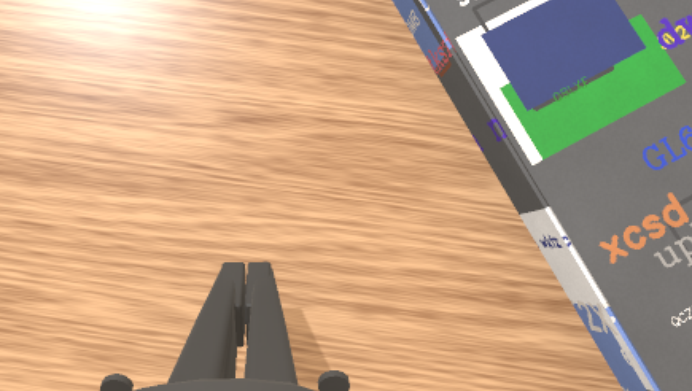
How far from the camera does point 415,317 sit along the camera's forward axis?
0.554 ft

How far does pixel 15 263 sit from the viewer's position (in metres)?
0.160

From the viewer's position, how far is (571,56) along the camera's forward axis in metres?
0.162

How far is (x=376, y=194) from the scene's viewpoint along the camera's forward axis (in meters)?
0.172

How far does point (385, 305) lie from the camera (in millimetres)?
168

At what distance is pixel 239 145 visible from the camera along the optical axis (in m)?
0.170

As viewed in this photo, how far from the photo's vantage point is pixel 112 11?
0.170 metres

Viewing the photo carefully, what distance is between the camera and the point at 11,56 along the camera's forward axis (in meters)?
0.166

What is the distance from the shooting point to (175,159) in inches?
6.59
